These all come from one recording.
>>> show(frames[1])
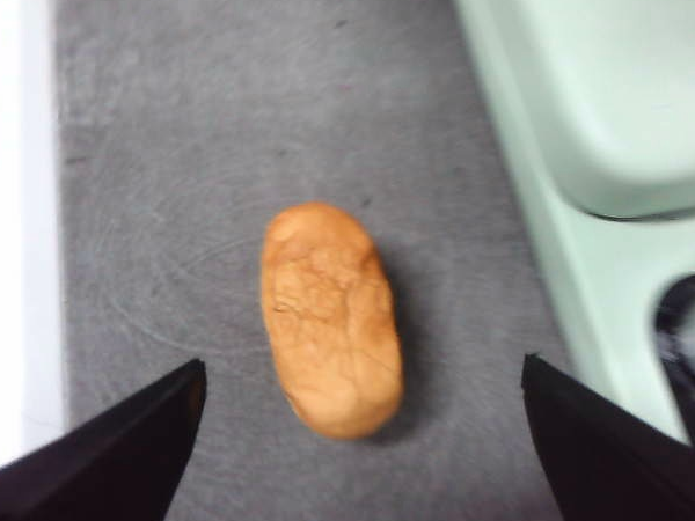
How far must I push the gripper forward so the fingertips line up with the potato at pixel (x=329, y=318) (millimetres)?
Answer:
66 millimeters
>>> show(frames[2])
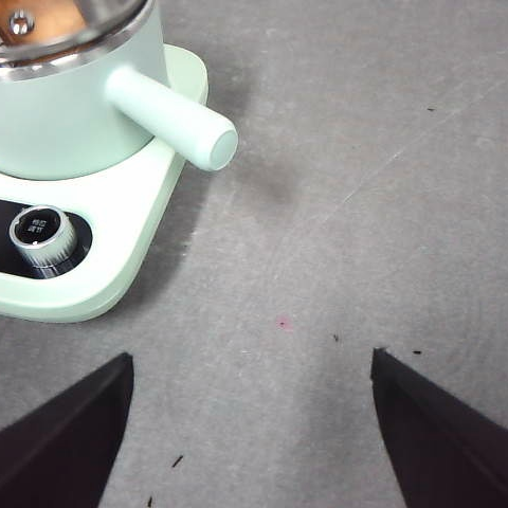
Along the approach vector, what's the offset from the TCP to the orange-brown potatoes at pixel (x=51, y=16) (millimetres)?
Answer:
190 millimeters
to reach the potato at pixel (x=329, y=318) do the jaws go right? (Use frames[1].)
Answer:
No
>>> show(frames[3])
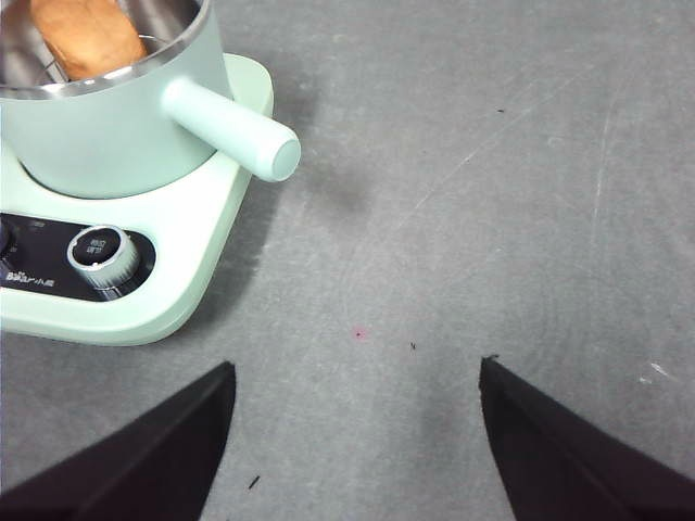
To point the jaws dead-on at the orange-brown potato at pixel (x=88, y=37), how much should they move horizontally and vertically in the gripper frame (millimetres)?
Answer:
151 millimeters to the left, 88 millimeters up
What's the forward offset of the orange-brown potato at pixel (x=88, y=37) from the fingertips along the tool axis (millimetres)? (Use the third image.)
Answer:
198 millimeters
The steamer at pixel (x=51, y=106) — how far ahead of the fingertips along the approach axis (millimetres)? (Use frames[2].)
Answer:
187 millimeters
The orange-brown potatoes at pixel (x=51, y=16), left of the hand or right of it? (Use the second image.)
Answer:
Left
